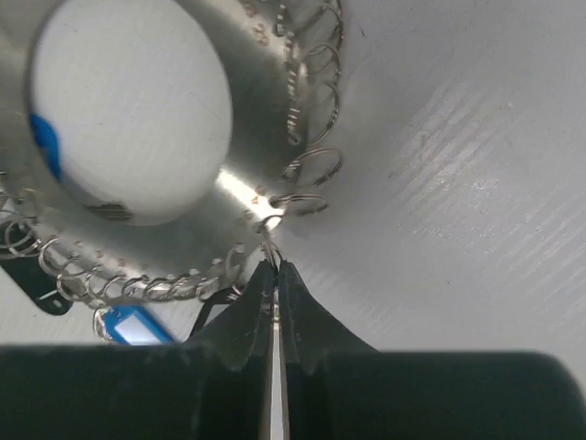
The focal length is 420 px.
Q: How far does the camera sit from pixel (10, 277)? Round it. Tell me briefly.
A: I'd say 20cm.
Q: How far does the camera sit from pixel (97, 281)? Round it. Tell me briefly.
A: I'd say 18cm.
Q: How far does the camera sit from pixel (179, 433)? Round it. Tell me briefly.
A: I'd say 3cm.
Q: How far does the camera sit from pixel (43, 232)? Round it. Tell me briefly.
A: I'd say 18cm.
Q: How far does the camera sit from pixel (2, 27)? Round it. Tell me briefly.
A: I'd say 15cm.
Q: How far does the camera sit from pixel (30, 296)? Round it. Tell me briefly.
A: I'd say 20cm.
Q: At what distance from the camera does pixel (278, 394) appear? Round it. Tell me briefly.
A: It's 9cm away.
